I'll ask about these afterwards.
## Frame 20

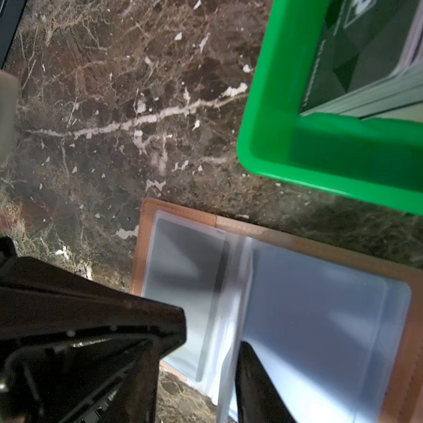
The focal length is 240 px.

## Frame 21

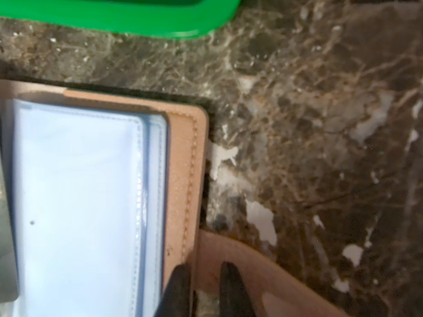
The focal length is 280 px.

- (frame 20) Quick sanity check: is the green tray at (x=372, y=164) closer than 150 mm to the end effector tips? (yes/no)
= Yes.
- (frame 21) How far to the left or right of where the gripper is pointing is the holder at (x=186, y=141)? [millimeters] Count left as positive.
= 4
